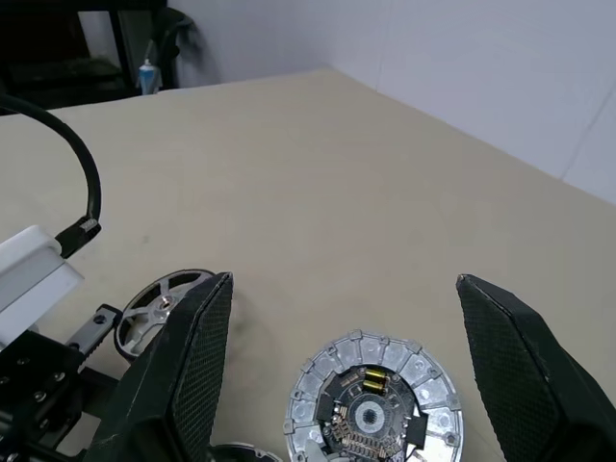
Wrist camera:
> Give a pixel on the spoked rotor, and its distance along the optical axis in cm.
(159, 298), 26.1 centimetres
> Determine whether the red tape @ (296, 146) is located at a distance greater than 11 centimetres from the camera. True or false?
not in this picture
